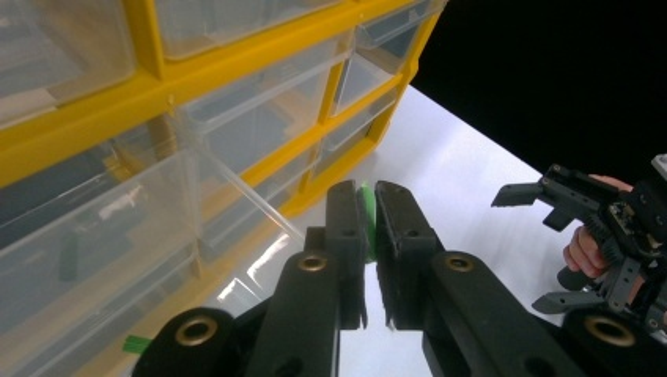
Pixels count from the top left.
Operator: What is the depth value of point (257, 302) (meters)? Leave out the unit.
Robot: 0.291
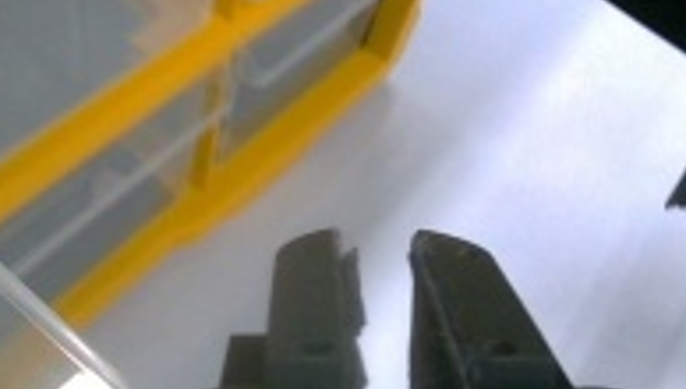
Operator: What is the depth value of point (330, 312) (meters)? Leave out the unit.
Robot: 0.084
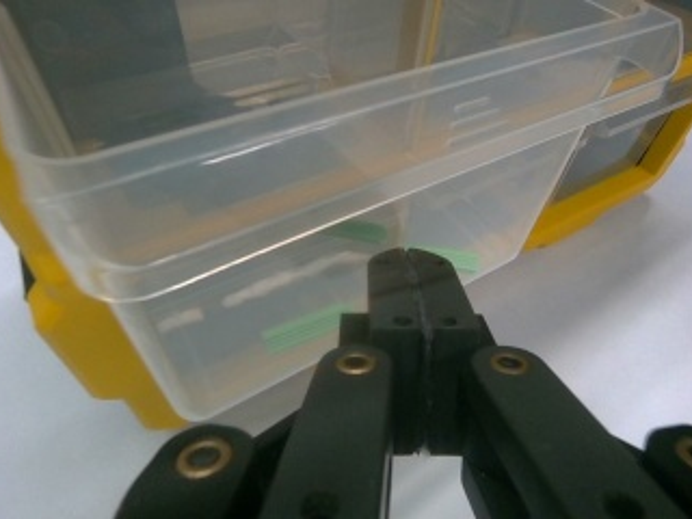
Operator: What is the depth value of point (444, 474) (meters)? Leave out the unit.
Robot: 0.224
